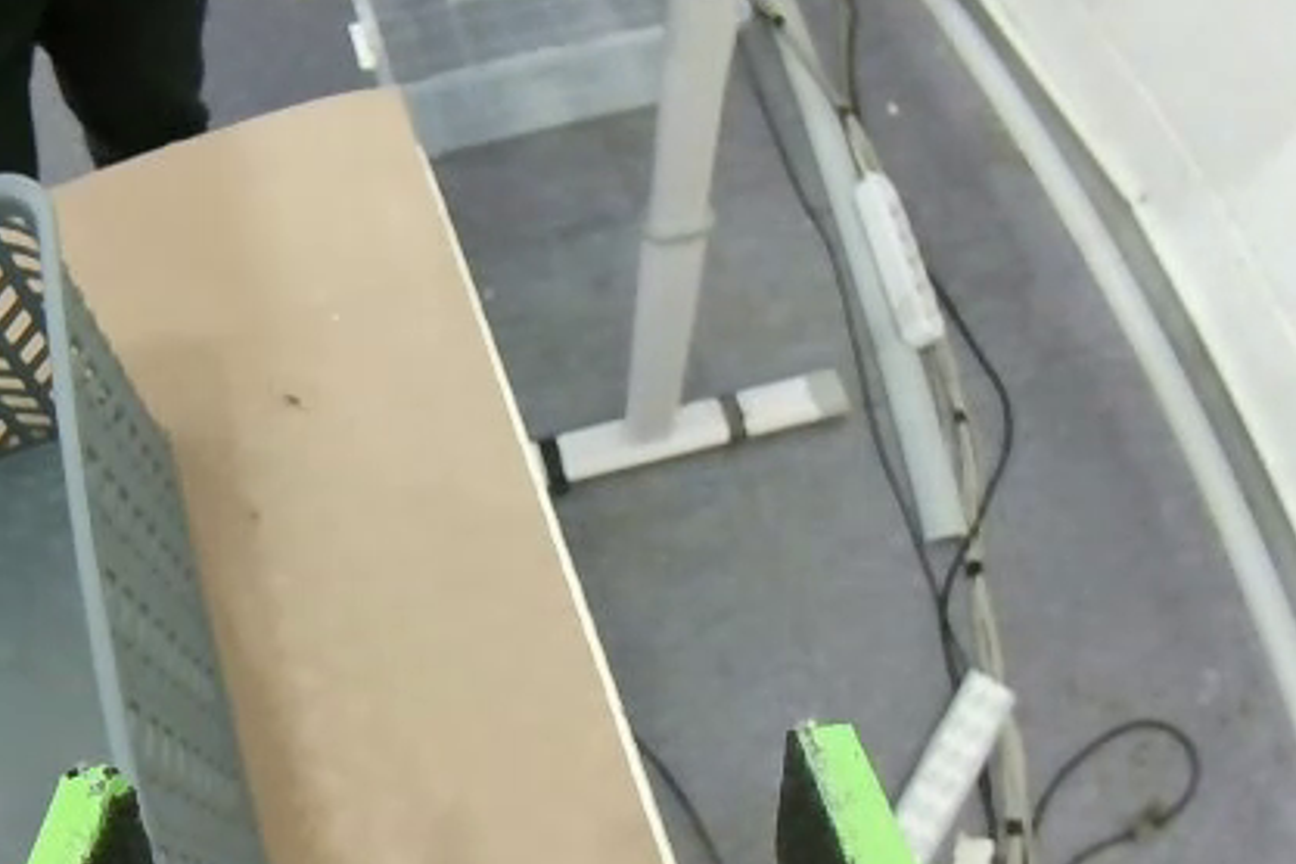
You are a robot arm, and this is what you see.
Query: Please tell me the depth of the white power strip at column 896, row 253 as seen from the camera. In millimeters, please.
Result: It's roughly 1406 mm from the lens.
